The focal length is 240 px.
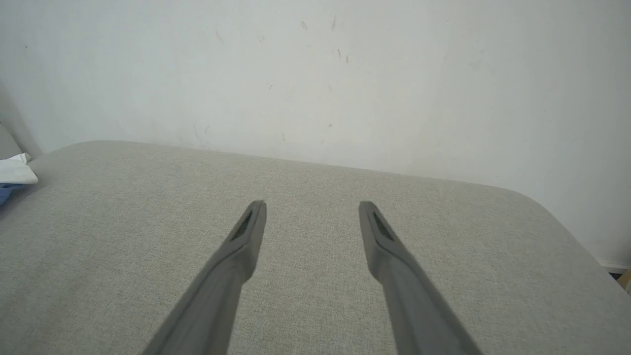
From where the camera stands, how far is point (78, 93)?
2.345ft

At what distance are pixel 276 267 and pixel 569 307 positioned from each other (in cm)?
33.2

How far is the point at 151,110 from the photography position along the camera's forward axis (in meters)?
0.698

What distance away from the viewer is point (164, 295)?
0.243 meters

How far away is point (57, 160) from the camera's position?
19.22 inches

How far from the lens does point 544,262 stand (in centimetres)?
31.1

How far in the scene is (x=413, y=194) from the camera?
1.396ft

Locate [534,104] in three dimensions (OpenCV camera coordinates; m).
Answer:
(0.471, -0.157, 0.501)

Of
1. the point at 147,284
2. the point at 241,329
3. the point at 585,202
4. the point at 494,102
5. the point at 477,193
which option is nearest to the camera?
the point at 241,329

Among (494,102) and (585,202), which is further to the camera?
(585,202)

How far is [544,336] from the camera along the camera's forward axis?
8.91 inches

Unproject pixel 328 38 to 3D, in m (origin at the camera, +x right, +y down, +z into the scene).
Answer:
(0.030, -0.296, 0.513)

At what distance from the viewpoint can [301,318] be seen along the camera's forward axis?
0.762 ft

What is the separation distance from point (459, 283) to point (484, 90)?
0.434 m

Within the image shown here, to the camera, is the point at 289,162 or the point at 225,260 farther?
the point at 289,162

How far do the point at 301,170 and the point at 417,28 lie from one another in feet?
1.192

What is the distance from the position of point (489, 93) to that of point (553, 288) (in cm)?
39.8
